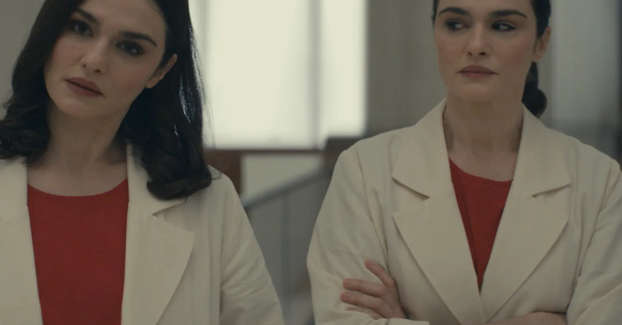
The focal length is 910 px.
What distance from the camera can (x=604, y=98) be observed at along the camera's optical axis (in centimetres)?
651

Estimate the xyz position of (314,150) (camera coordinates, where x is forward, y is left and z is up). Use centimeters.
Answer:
(987, -3, 13)

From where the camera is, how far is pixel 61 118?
2078 mm

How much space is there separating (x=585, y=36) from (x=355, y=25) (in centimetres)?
509

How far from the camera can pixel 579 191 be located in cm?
237

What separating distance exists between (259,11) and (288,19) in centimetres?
36

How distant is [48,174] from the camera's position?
2.09m

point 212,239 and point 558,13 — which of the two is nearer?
point 212,239

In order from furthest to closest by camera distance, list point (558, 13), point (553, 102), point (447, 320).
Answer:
1. point (558, 13)
2. point (553, 102)
3. point (447, 320)

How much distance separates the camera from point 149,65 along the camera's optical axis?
202 cm

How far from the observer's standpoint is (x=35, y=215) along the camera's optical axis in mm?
2034

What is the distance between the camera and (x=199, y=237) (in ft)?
7.00

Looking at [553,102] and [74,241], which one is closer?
[74,241]

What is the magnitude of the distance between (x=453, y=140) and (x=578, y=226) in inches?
14.7

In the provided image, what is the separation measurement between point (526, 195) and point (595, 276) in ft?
0.83

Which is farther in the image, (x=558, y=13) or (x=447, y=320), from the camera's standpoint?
(x=558, y=13)

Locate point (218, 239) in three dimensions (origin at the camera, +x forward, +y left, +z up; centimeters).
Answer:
(215, 22, -18)

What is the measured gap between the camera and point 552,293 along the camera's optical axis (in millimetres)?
2288

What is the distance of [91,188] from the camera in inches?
82.7

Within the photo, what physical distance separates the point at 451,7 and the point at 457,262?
623 mm

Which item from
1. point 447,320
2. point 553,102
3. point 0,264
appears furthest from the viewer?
point 553,102

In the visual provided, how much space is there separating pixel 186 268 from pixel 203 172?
0.23 meters

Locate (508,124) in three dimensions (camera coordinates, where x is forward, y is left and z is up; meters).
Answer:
(2.33, -0.49, 0.09)
